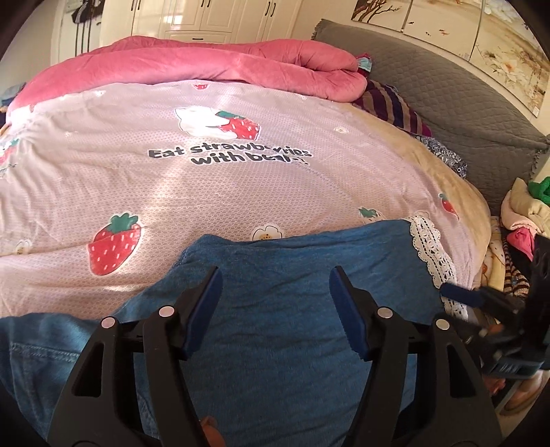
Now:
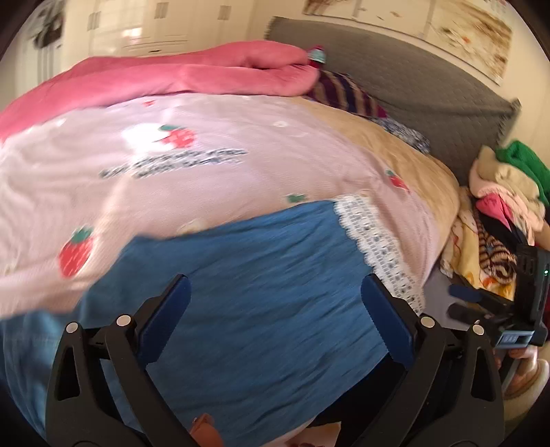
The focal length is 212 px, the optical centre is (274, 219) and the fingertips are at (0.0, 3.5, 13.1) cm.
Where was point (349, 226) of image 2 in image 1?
[420, 248]
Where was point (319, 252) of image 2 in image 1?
[398, 273]
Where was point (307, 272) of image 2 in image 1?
[391, 293]
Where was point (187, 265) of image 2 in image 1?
[270, 277]
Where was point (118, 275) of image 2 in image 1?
[183, 281]
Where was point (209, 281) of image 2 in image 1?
[297, 298]
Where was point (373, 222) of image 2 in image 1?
[437, 246]
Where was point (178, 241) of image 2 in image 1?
[259, 248]
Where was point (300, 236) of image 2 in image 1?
[381, 254]
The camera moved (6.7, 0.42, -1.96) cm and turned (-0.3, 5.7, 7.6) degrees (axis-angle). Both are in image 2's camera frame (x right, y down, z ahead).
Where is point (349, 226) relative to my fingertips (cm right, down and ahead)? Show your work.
Match in image 1: (420, 248)
Lens distortion: too large to triangulate
Depth by eye ~ 25.0 cm
Right of the camera ~ 9.2 cm
Down from the camera ~ 0.8 cm
From the fingertips = (right, down, depth) - fingertips = (9.2, 0.8, 25.0) - (0.0, 3.5, 13.1) = (9.2, -2.7, 11.9) cm
Between the fingers? no
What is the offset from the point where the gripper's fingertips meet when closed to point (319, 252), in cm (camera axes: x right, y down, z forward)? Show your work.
Match in image 1: (398, 273)
Lens distortion: too large to triangulate
Depth by eye ~ 22.4 cm
Right of the camera = (x - centre x) * depth / focal length = (319 - 274) * 22.4 / 212 = 4.8 cm
Down from the camera = (y - centre y) * depth / focal length = (252 - 219) * 22.4 / 212 = 3.5 cm
From the fingertips = (right, down, depth) - fingertips = (4.8, 3.5, 22.4) - (0.0, 3.5, 13.1) = (4.8, 0.0, 9.3) cm
Between the fingers? no
